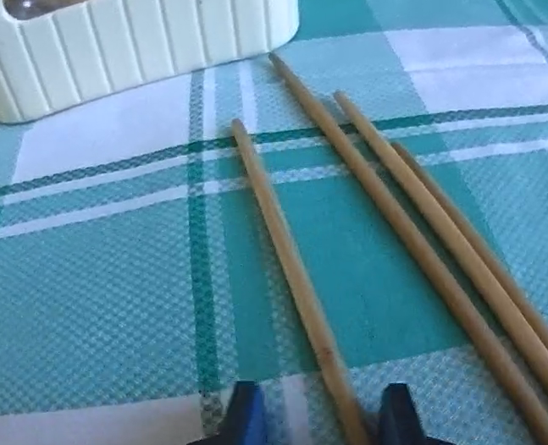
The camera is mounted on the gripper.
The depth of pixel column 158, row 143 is 19.9 cm.
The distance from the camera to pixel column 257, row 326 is 14.1 cm.
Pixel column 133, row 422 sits 12.5 cm from the camera.
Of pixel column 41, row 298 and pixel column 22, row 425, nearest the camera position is pixel column 22, row 425.
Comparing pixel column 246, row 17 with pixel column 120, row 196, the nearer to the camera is pixel column 120, row 196.
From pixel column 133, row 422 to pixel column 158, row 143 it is 11.1 cm.
